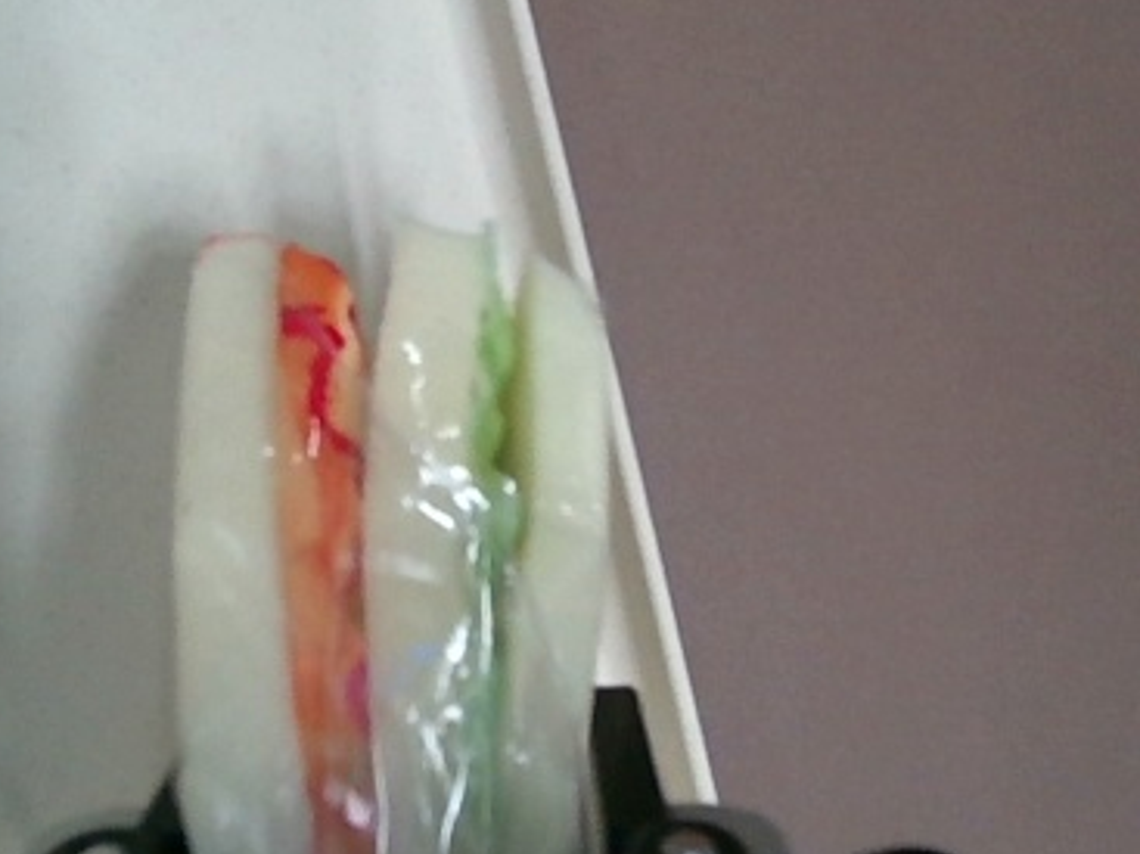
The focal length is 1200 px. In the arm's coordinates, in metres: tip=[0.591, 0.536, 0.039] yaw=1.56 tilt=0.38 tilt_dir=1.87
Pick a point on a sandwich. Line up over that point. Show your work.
Sandwich: pixel (389, 610)
Going straight down, the gripper lands at: (435, 738)
Error right in the image: about -0.007 m
Error up in the image: about 0.019 m
Image right, in the arm's axes = (cos(yaw), sin(yaw)) = (cos(1.56), sin(1.56)) = (0.011, 1.000)
Image up, in the arm's axes = (-sin(yaw), cos(yaw)) = (-1.000, 0.011)
Move = error right * image right + error up * image up = -0.007 * (0.011, 1.000) + 0.019 * (-1.000, 0.011) = (-0.019, -0.007) m
Target = tip + move = (0.591, 0.536) + (-0.019, -0.007) = (0.572, 0.529) m
Length of the move = sqrt((-0.019)^2 + (-0.007)^2) = 0.02025 m
Lined up before moving (within 0.02 m)? 0.02025 >= 0.02, so no
